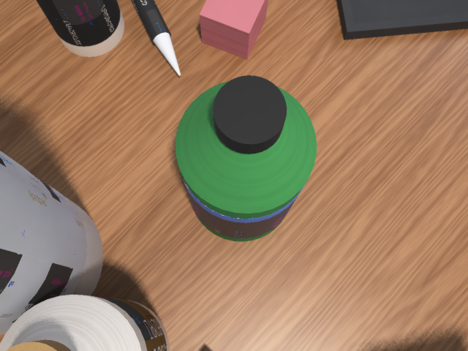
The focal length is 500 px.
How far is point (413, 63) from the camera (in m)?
0.367
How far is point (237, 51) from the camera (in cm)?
36.1
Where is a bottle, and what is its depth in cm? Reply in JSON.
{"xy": [244, 156], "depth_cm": 21.6}
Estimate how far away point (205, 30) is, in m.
0.351
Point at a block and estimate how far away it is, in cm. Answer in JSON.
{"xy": [232, 24], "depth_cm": 33.3}
